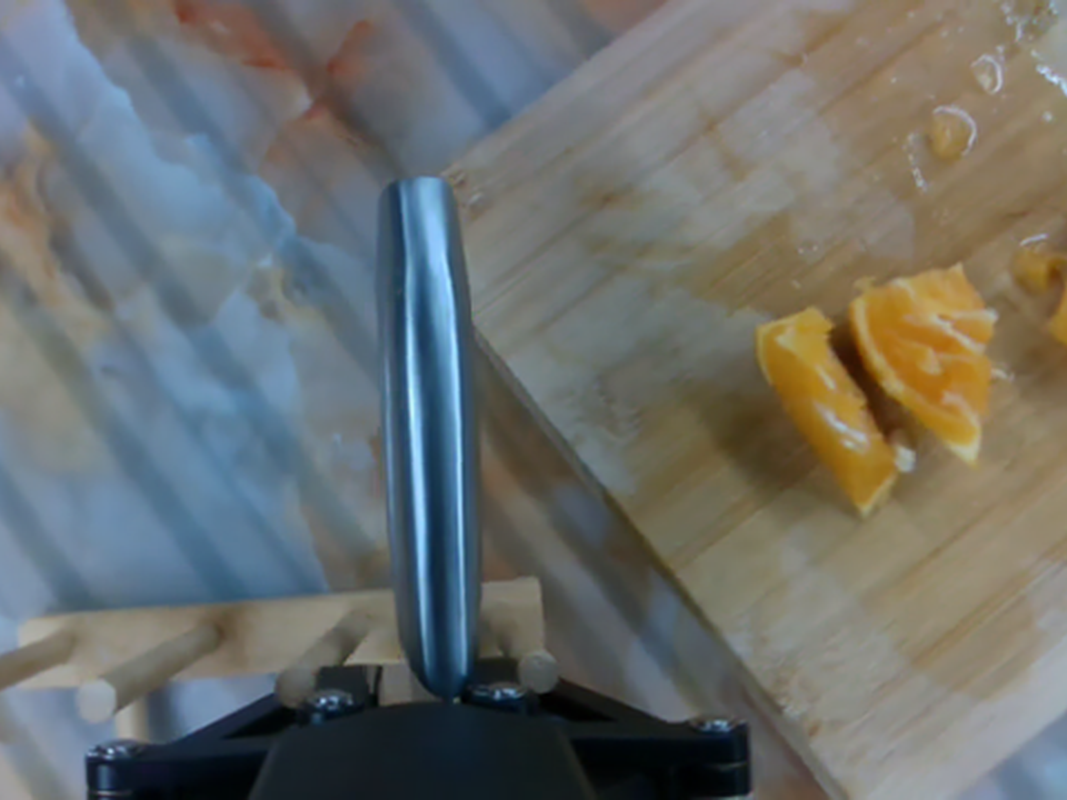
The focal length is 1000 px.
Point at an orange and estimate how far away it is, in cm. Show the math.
Location: (923, 321)
Opposite edges: (889, 284), (984, 415)
Size in pixels = √((984 - 889)² + (415 - 284)²) = 162 px
Physical size ≈ 4.3 cm
Depth = focal length × physical size / size in pixels = 1000 × 4.3 / 162 = 26.5 cm
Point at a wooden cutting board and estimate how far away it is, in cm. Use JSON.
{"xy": [716, 181], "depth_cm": 30.2}
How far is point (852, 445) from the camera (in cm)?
27.5
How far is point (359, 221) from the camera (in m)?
0.320
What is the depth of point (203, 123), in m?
0.324
